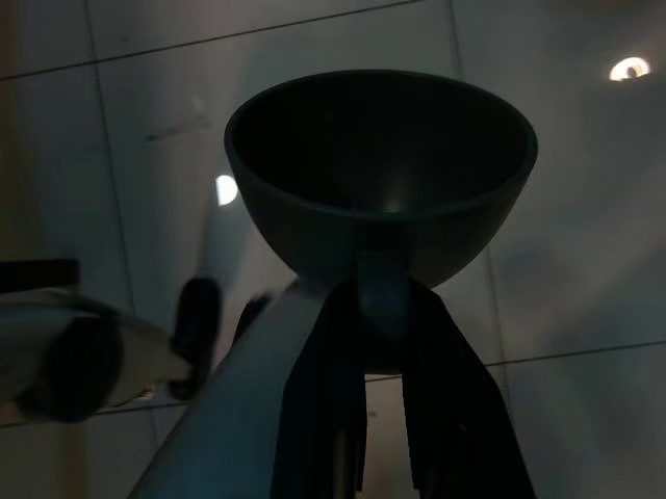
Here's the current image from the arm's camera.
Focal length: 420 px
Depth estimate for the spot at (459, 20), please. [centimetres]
Estimated at 66.3 cm.
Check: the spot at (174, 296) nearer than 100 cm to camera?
yes
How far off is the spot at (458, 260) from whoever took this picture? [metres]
The spot at (458, 260) sits about 0.117 m away.
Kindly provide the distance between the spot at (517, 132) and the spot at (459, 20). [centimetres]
Around 64.0 cm.
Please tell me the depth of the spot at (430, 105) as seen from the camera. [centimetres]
It's roughly 16.3 cm from the lens.
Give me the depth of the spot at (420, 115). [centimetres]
I'd say 16.8 cm.
